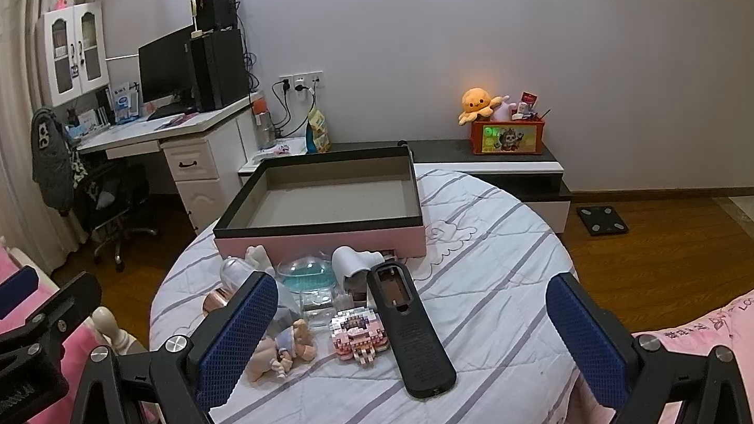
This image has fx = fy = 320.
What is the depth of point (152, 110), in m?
1.586
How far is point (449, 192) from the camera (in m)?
0.531
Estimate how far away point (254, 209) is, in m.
0.495
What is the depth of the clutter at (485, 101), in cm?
144.4
